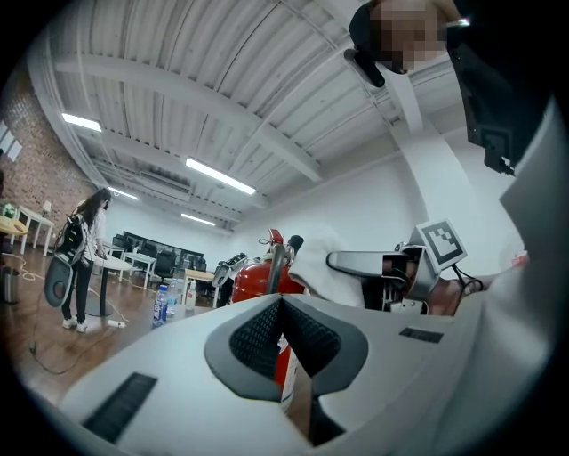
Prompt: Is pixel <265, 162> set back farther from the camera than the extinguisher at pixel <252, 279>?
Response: yes

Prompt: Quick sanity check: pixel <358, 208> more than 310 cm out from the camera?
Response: no

